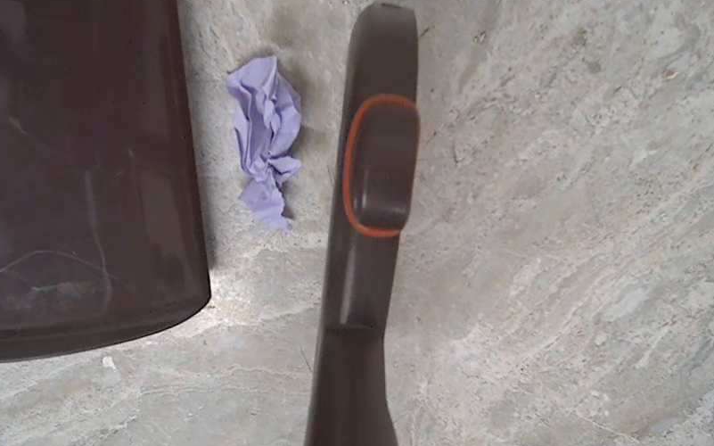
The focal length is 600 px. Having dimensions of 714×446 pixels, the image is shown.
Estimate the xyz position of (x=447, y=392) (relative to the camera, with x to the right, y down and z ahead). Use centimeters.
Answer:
(4.6, 8.5, 30.8)

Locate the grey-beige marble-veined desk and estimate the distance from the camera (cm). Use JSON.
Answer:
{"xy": [651, 154], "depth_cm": 28.5}

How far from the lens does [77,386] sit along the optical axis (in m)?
0.279

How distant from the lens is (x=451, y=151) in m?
0.271

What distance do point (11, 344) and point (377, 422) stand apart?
181 mm

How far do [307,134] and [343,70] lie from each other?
0.093 feet

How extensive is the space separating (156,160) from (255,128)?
4.3cm

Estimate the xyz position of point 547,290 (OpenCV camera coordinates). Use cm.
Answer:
(9.2, 3.3, 29.7)

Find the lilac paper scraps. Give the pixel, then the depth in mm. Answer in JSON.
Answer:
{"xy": [267, 145], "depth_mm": 259}

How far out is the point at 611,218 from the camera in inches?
11.46

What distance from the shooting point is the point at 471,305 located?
29.5cm

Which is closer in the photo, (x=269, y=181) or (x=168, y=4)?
(x=168, y=4)

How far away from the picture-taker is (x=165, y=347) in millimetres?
279

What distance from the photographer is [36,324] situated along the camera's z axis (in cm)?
22.9

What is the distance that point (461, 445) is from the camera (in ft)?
1.046

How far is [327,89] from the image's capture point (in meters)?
0.257

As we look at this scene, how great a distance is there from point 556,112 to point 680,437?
0.194 metres

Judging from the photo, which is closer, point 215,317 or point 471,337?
point 215,317

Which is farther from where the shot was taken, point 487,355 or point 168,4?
point 487,355
